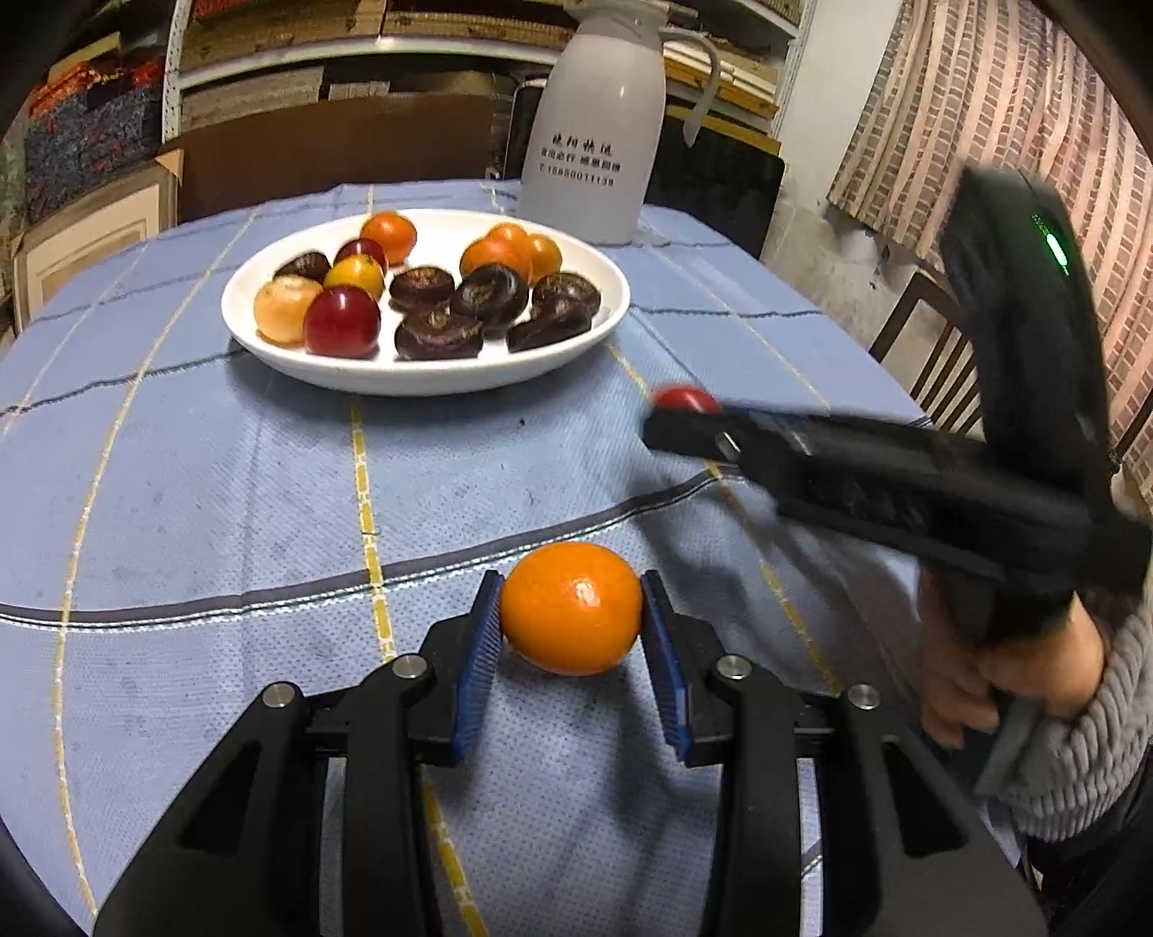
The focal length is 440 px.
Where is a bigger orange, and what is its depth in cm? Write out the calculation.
Position in the image: (570, 600)
Edge pixels: (500, 609), (640, 609)
Apparent size = 640 - 500 = 140 px
Actual size ≈ 3.5 cm
Depth = focal length · actual size / apparent size = 440 · 3.5 / 140 = 11.0 cm
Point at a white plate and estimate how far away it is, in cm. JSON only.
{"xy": [446, 232], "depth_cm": 32.4}
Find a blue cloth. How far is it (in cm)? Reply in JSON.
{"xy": [578, 840], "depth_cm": 9.4}
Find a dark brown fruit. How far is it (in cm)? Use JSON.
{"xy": [430, 333], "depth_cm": 19.1}
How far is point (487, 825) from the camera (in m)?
0.09
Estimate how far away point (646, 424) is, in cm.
15.3
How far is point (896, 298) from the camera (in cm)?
105.2
